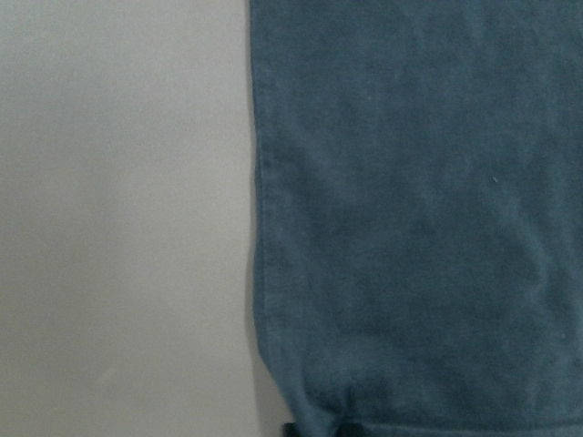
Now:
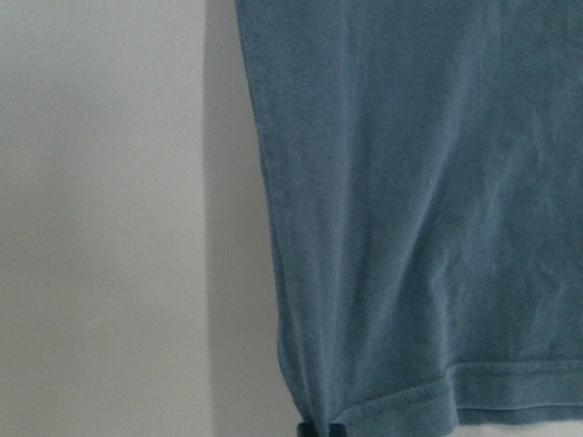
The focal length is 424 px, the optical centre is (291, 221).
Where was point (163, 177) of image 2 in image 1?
[193, 187]
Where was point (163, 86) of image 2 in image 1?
[189, 75]
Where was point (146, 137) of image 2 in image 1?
[170, 138]
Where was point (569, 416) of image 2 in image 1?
out of view
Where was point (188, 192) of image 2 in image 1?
[224, 205]
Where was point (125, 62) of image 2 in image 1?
[142, 48]
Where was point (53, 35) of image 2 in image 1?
[55, 20]
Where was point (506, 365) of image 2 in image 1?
out of view
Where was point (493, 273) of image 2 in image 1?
out of view
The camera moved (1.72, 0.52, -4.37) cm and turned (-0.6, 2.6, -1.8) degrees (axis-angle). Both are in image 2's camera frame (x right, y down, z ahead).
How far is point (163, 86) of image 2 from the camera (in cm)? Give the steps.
Match in image 1: (189, 75)
Lens distortion: small
With the camera's turn undone = (189, 75) rotated by (0.6, -2.6, 1.8) degrees = (173, 65)
Disparity in y = 65 − 86 = -21 px
Pixels from centre = 65 − 221 = -156 px
Depth = (focal length × move down − pixels from centre × move ahead) ÷ disparity = (424 × 0.52 − (-156) × (-4.37)) ÷ (-21) = (220.48 − 681.72) ÷ (-21) = -461.24 ÷ (-21) = 22.0 cm
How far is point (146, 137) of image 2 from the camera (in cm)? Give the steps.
Match in image 1: (170, 138)
Lens distortion: small
With the camera's turn undone = (170, 138) rotated by (0.6, -2.6, 1.8) degrees = (151, 128)
Disparity in y = 128 − 137 = -9 px, too small to triangulate
Estimated depth ≈ 21.1 cm
